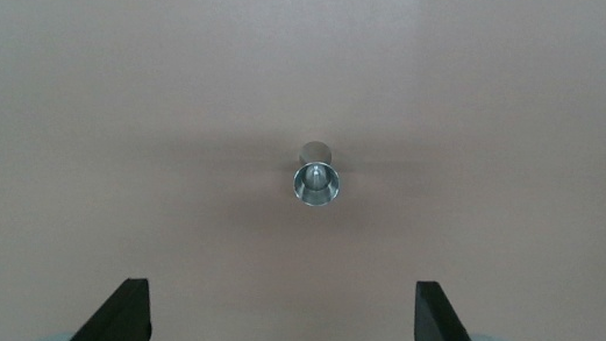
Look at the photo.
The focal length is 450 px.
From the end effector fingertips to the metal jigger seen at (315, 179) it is 0.342 metres.
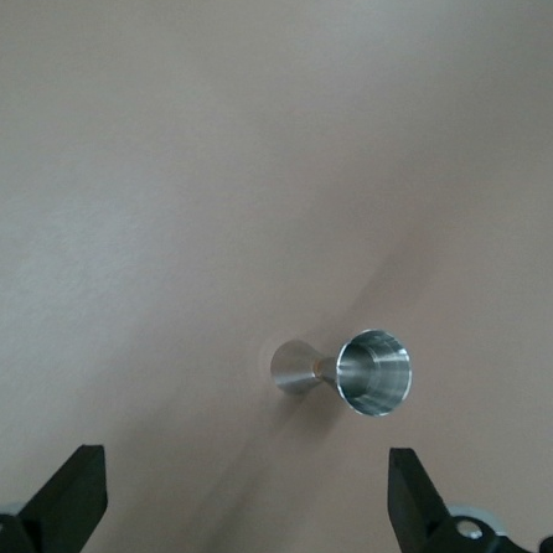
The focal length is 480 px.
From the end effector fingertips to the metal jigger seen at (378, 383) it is 0.148 metres.
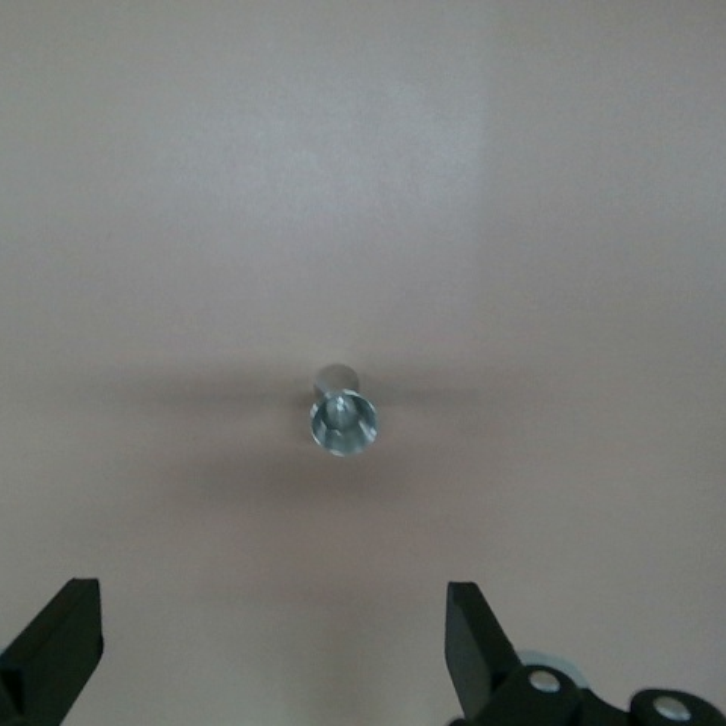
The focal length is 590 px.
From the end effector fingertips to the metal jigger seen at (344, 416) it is 0.277 metres.
